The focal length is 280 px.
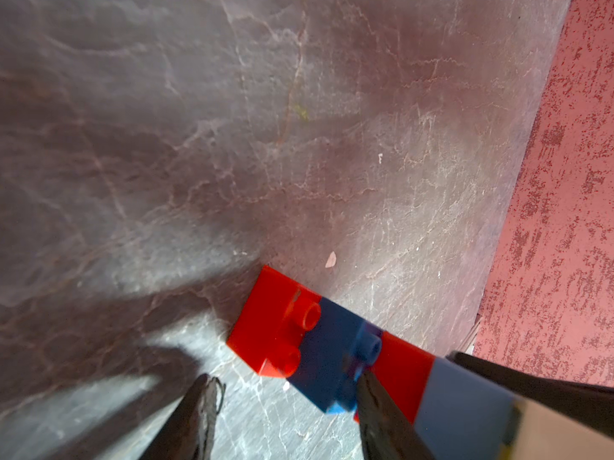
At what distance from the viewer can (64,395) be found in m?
0.067

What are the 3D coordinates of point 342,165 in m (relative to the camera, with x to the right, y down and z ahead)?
(0.016, -0.028, 0.134)

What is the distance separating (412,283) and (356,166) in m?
0.151

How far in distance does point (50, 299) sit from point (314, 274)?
10.0 cm

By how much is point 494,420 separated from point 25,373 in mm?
116

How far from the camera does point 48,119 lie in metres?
0.053

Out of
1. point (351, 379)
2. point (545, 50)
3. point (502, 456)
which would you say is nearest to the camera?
point (502, 456)

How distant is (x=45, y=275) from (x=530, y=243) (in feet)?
2.635

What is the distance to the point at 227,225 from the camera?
0.092m

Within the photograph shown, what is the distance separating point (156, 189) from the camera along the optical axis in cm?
7.2

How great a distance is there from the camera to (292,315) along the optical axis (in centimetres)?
9.9

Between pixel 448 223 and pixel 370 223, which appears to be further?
pixel 448 223

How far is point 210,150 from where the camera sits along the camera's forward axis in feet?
0.268

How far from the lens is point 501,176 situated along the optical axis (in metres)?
0.460

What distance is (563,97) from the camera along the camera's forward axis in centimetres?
60.4

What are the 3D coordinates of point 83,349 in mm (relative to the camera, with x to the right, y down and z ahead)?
(-56, 28, 68)

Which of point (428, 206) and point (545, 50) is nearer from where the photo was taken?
point (428, 206)

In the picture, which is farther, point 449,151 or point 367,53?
point 449,151

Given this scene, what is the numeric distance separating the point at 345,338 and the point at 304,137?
0.070m

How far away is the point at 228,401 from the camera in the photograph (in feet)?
0.373

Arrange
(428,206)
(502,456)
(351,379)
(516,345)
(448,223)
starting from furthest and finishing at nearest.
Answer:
(516,345), (448,223), (428,206), (351,379), (502,456)

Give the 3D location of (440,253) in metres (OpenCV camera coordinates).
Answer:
(0.134, 0.022, 0.302)
